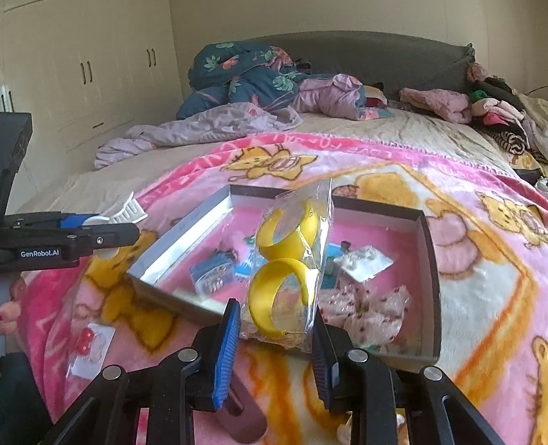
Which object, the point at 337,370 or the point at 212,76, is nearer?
the point at 337,370

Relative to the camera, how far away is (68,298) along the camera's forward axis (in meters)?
0.27

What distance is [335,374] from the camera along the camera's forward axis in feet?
0.22

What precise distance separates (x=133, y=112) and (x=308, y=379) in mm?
2699

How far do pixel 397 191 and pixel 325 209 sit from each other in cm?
36.8

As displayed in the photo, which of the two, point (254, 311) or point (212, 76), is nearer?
point (254, 311)

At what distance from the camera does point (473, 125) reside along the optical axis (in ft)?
3.78

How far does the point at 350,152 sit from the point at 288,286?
580mm

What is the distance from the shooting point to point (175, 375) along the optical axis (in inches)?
2.43

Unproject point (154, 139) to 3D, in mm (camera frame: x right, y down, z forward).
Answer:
(-503, -361, 965)

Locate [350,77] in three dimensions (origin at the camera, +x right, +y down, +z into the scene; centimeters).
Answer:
(38.2, -73.5, 109.4)

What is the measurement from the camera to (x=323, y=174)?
0.50m

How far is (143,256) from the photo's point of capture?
0.26 metres

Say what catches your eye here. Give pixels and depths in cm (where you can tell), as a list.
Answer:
- box [430,287]: 21.1 cm
- small clear packet [362,262]

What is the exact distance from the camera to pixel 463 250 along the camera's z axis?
0.28 metres

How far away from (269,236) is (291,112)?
1.06 meters

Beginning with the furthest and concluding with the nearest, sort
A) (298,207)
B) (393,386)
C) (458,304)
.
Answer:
1. (458,304)
2. (298,207)
3. (393,386)

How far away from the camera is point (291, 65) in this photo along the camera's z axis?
4.533ft
